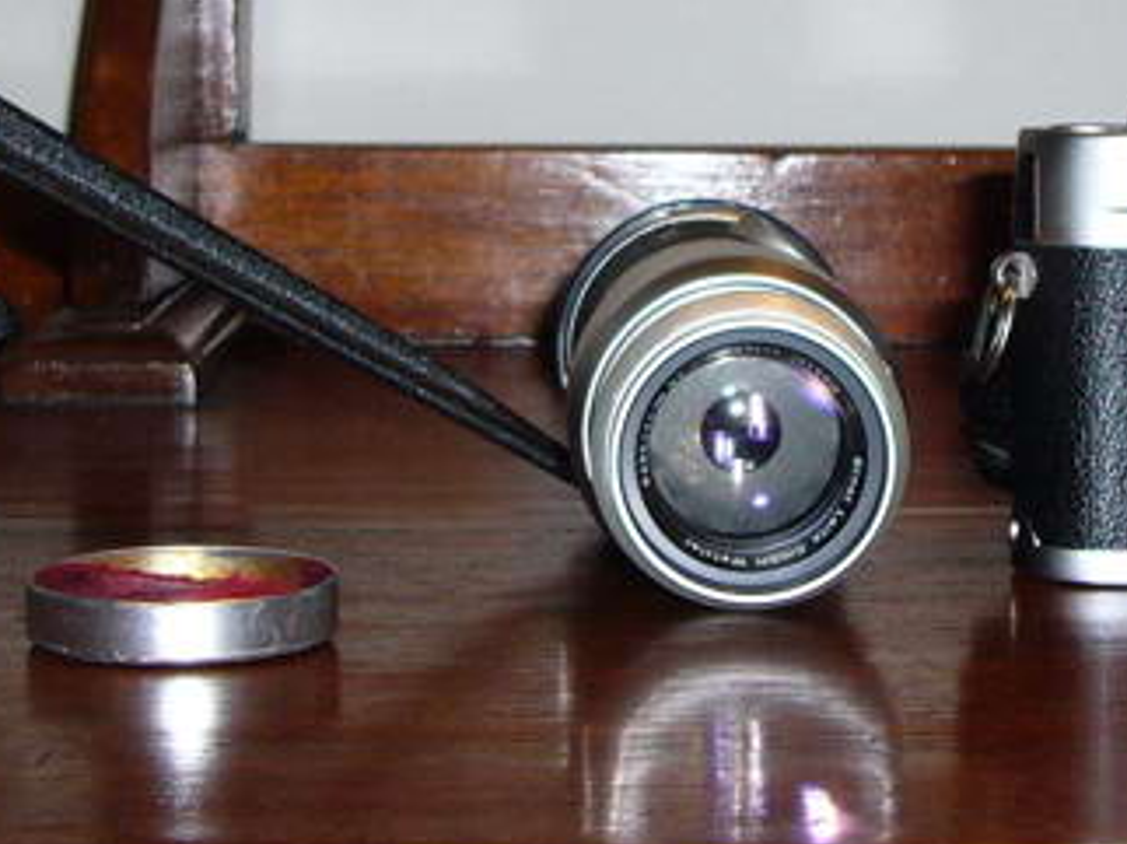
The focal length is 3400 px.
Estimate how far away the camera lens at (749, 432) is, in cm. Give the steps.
Edge pixels: (736, 203), (736, 611)
Physical span ~ 6.9 cm
Span in the image = 611 - 203 = 408 px
Depth = focal length * physical span / span in the image = 3400 * 6.9 / 408 = 57.5 cm
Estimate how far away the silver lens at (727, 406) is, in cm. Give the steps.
Edge pixels: (732, 202), (734, 611)
Physical span ~ 6.9 cm
Span in the image = sqrt((734 - 732)**2 + (611 - 202)**2) = 409 px
Depth = focal length * physical span / span in the image = 3400 * 6.9 / 409 = 57.4 cm
